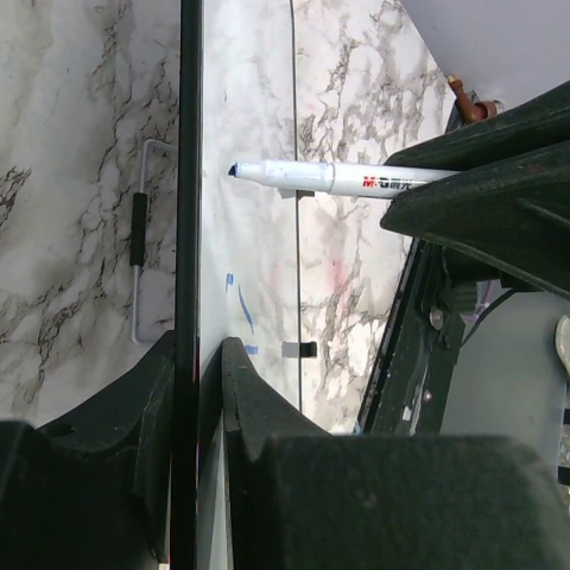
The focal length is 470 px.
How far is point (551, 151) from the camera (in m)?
0.124
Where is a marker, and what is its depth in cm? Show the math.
Pixel: (342, 178)
Edge pixels: (229, 172), (422, 184)
Size in pixels = √((422 − 229)² + (184 − 172)²) = 193 px
Actual size ≈ 5.9 cm
Depth = focal length × actual size / size in pixels = 470 × 5.9 / 193 = 14.4 cm
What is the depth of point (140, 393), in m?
0.096
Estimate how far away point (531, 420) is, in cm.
74.1
